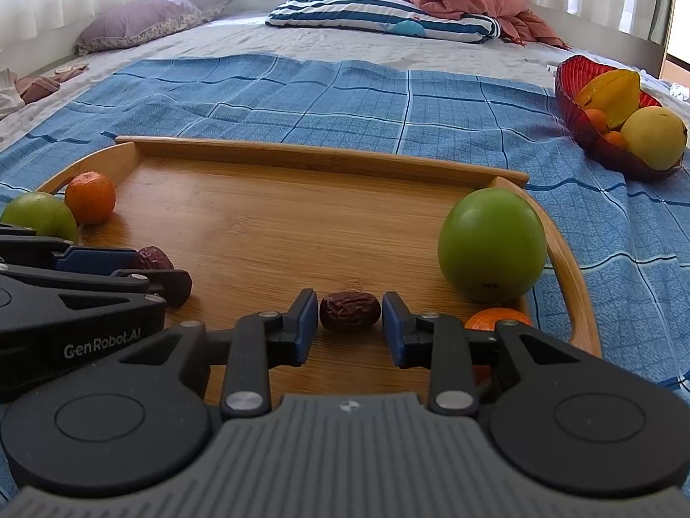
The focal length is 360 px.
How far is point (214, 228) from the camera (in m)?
0.228
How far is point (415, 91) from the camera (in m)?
0.477
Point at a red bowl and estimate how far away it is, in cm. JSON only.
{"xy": [576, 71], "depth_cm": 41.3}
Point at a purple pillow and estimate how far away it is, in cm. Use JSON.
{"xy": [133, 23], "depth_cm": 97.6}
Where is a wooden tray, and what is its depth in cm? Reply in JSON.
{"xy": [262, 222], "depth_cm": 23.4}
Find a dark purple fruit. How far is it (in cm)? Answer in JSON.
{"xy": [345, 311], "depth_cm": 16.0}
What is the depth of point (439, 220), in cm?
24.1
